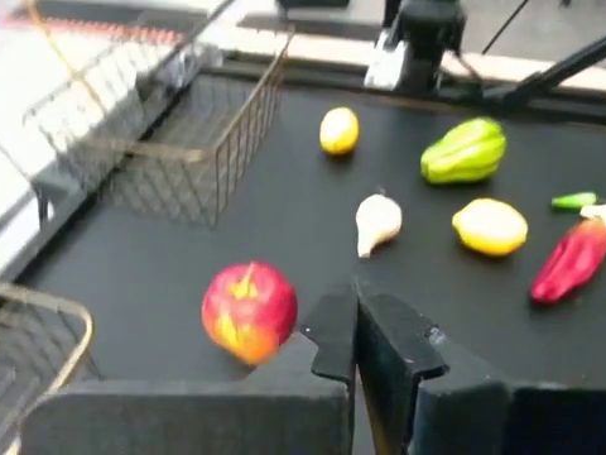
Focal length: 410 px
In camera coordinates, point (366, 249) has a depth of 44cm.
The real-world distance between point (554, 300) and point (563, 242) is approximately 6cm.
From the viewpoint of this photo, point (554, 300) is 40cm away.
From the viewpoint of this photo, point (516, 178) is 52cm away.
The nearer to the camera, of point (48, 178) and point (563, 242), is point (563, 242).
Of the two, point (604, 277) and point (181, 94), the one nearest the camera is point (604, 277).
